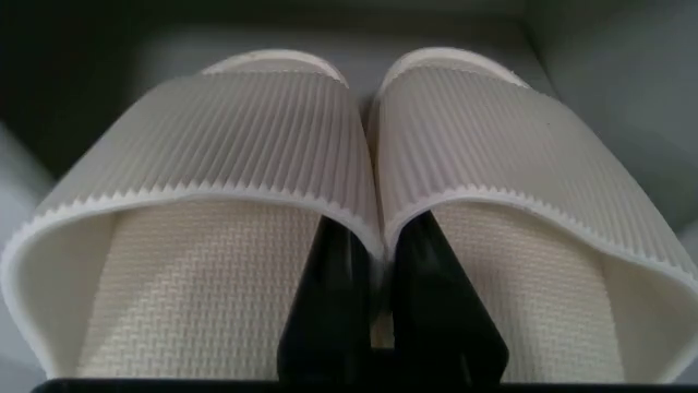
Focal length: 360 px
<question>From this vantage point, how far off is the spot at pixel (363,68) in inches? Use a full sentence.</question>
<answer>From the lens, the spot at pixel (363,68) is about 12.5 inches away.</answer>
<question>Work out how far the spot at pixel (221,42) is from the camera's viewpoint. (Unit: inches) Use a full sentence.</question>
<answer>The distance from the camera to the spot at pixel (221,42) is 12.6 inches.</answer>
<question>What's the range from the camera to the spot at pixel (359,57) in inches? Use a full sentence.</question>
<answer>Along the camera's viewing axis, the spot at pixel (359,57) is 12.7 inches out.</answer>
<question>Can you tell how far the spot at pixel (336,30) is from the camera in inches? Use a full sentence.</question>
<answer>The spot at pixel (336,30) sits 12.5 inches from the camera.</answer>
